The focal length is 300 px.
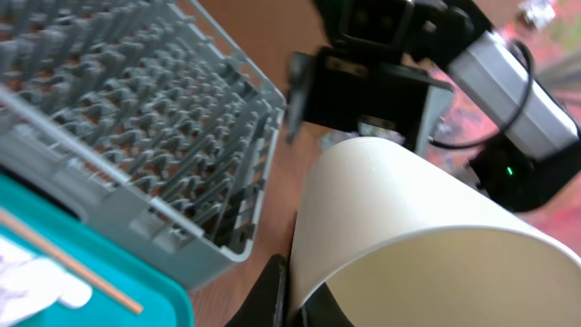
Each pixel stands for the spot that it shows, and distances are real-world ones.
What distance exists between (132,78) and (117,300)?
1.097 feet

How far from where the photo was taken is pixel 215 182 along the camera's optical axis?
50.6 centimetres

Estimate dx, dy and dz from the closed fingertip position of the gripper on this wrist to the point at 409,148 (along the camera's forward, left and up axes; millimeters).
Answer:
(141, -96, 47)

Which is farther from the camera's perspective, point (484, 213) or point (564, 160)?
point (564, 160)

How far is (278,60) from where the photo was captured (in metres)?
0.942

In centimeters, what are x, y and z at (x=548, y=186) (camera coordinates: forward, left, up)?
(36.4, -32.1, -2.7)

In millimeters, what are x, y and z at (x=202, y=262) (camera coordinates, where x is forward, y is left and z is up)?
(347, 104, -115)

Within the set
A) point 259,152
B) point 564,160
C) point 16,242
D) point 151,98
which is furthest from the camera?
point 259,152

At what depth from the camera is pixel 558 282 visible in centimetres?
7.8

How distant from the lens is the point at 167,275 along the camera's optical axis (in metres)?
0.361

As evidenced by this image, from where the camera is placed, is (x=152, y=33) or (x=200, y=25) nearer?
(x=152, y=33)

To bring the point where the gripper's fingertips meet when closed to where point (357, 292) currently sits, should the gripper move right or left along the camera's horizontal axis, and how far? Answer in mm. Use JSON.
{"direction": "right", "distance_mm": 29}

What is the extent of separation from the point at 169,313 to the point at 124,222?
12.9 centimetres

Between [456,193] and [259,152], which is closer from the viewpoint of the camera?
[456,193]

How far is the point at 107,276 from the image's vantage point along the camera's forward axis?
32.2cm

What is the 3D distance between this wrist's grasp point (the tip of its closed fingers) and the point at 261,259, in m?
0.452

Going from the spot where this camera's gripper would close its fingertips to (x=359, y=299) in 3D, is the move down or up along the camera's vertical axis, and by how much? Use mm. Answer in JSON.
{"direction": "down", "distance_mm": 23}

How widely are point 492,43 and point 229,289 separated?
452mm

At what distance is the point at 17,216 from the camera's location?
288 mm

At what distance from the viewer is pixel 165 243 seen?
1.095 feet

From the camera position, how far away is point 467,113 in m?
0.903

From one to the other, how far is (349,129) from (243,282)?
0.316 m

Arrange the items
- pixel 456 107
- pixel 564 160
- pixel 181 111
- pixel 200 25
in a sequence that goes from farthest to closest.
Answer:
pixel 456 107, pixel 200 25, pixel 181 111, pixel 564 160

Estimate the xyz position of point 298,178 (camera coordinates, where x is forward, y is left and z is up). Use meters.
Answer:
(0.781, -0.018, -0.036)

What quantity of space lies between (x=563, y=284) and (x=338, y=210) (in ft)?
0.202

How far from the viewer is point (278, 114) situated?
2.225 ft

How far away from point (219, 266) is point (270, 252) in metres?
0.212
